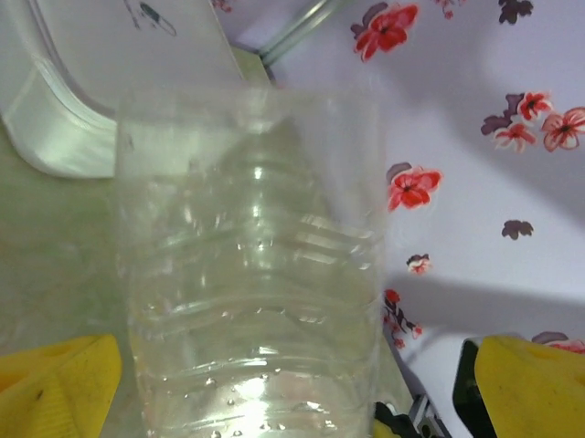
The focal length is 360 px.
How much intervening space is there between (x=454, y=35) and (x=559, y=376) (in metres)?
0.621

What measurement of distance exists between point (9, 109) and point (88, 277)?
144 mm

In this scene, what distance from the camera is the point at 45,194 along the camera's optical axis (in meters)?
0.295

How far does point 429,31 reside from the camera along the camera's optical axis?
577mm

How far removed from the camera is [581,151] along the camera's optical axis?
0.502m

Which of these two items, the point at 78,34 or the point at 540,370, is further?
the point at 78,34

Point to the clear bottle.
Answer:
[252, 274]

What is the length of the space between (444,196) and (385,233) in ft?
0.406

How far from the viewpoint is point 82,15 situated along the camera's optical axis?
28.1 centimetres

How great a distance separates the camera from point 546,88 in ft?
1.677

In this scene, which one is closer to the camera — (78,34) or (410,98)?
(78,34)

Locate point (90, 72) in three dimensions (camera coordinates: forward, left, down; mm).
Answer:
(265, 151, -109)

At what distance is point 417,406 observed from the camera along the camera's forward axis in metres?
0.652

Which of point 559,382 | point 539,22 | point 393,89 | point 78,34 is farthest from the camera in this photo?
point 393,89

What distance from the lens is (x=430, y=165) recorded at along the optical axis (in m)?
0.609

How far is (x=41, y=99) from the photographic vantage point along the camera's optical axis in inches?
10.02

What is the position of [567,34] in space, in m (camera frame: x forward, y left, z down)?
(0.491, -0.378, -0.254)

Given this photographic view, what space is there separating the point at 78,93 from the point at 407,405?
664 mm
